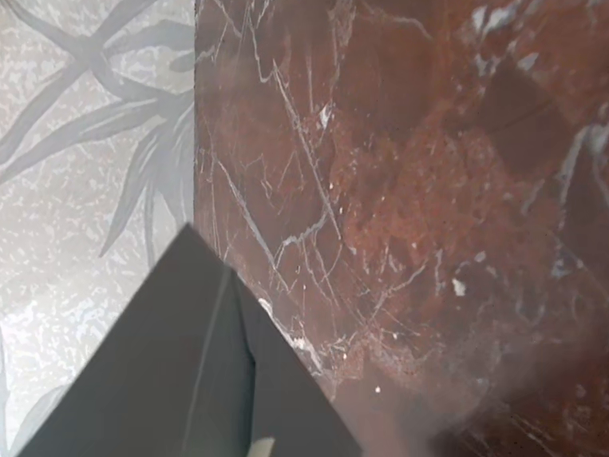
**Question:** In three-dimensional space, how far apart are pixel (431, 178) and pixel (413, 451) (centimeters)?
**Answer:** ~9.0 cm.

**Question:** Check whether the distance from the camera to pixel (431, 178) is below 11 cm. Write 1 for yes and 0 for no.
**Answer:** 0

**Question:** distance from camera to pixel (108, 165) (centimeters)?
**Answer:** ~63.6 cm.

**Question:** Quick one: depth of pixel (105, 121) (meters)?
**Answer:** ~0.630 m.

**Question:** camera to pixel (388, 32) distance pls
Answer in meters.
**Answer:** ~0.220 m.

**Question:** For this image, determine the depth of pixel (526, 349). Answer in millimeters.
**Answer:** ~151 mm.

